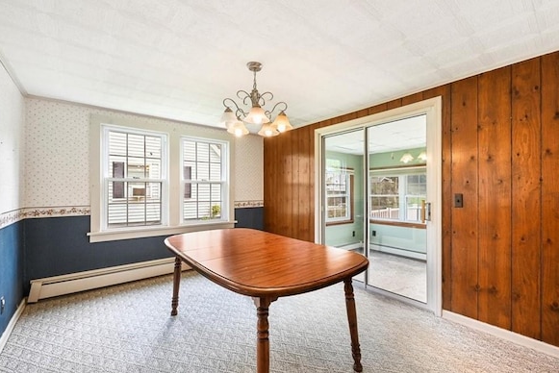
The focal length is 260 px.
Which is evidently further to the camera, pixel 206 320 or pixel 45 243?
pixel 45 243

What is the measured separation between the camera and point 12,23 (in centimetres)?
168

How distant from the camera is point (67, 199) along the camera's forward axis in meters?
3.18

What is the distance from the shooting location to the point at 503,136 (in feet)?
6.82

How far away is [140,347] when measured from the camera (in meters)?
2.04

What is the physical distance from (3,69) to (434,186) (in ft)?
12.7

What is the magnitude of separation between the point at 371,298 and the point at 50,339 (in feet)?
9.81

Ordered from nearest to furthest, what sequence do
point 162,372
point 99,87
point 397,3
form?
point 397,3
point 162,372
point 99,87

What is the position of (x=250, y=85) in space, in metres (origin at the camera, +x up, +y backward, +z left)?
(0.97, -2.52, 0.27)

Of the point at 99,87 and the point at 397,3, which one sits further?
the point at 99,87

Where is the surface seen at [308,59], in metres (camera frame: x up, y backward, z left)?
(0.99, -2.04, -0.23)

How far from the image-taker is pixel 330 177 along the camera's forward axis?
393 cm

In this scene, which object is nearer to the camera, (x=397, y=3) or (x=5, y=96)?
(x=397, y=3)

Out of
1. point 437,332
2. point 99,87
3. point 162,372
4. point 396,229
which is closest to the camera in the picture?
point 162,372

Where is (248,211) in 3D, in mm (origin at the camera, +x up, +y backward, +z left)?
(-433, -4618, 526)

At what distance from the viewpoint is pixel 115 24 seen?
166cm

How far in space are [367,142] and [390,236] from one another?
5.50 ft

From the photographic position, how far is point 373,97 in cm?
287

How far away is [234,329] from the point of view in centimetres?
230

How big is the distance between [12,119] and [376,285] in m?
4.12

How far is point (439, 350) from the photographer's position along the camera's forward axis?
1932 millimetres

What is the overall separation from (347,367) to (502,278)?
1491mm

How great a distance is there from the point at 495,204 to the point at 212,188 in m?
3.69
